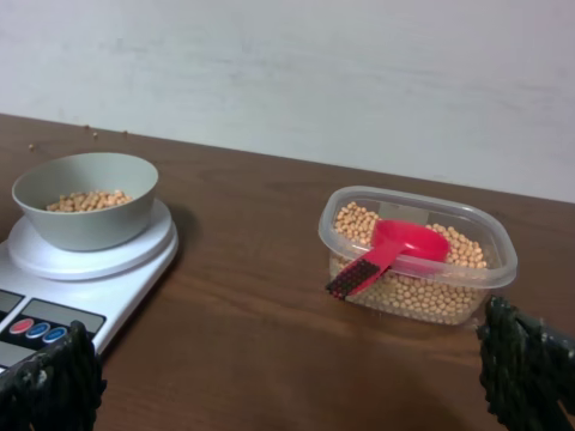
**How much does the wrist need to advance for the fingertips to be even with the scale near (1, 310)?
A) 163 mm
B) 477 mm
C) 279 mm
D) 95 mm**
A)

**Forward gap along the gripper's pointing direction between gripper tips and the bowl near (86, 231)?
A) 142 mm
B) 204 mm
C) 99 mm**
B)

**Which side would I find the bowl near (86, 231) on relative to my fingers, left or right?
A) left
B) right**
A)

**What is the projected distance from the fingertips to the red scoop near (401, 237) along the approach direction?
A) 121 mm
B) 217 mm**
B)

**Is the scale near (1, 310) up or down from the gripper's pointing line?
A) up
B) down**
B)

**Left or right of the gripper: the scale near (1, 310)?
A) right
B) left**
B)

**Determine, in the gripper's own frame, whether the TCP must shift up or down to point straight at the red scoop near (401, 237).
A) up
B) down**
B)

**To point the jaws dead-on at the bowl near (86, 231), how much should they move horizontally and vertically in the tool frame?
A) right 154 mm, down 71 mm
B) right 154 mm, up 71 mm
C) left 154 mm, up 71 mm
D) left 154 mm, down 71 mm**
D)

